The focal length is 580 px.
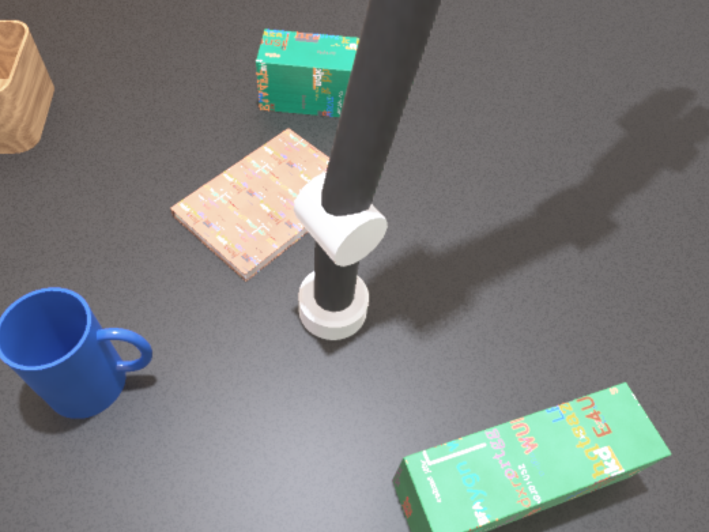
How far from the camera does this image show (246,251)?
629 mm

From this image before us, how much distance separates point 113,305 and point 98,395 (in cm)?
11.5

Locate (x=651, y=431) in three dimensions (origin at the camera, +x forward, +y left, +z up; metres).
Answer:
(0.487, -0.242, -0.135)

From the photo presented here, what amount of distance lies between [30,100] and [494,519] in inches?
26.83

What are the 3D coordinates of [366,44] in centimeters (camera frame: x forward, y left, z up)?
(35.3, -0.7, 13.5)

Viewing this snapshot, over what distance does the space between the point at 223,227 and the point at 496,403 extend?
1.114ft

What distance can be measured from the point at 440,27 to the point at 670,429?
64.1 centimetres

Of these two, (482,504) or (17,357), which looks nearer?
(482,504)

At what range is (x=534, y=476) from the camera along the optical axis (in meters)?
0.460

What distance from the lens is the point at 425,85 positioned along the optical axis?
2.699 feet

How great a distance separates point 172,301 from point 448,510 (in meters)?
0.341

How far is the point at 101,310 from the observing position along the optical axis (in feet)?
1.944

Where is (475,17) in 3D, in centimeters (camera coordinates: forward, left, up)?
(92.1, -19.0, 39.3)

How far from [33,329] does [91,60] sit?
1.540ft

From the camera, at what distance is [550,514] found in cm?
51.7

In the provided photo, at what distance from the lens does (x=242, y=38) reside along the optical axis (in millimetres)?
854

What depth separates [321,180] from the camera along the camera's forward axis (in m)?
0.468

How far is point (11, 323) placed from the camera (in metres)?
0.471

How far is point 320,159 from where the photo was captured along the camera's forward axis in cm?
71.0
